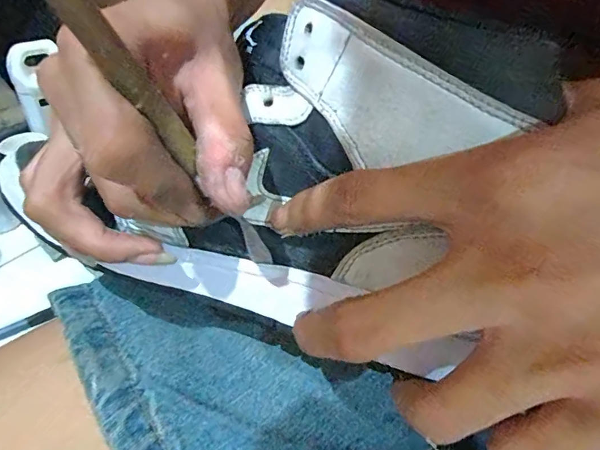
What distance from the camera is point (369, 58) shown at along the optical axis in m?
0.143

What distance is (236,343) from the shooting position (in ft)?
0.703

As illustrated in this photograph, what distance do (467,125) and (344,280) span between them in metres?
0.069

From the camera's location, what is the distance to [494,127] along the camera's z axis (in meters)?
0.134

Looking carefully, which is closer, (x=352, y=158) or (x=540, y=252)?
(x=540, y=252)

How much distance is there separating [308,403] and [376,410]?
3.7cm

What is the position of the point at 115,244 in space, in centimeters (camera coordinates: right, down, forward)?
(-7.3, 0.8, 15.9)

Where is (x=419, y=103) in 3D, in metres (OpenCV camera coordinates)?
(0.038, -0.039, 0.138)

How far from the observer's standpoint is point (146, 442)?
0.178 m

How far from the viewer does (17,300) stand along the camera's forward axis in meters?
0.461

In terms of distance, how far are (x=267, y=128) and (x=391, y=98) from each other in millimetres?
55

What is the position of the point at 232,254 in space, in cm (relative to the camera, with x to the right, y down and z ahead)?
(-3.0, 1.3, 18.2)

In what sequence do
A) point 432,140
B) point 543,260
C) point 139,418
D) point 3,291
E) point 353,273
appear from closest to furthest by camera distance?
point 543,260 < point 432,140 < point 353,273 < point 139,418 < point 3,291

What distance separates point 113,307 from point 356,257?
0.143 m

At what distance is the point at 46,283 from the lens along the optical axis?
0.489m

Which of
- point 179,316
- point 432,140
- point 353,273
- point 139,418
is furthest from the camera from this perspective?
point 179,316

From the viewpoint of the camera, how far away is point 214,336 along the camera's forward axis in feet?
0.708

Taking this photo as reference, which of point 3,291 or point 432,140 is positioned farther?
point 3,291

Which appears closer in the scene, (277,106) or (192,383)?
(277,106)

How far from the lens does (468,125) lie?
13.6 cm

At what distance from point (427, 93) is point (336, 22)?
0.043m

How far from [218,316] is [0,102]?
2.453 feet

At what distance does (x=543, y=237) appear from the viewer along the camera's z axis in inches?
4.05
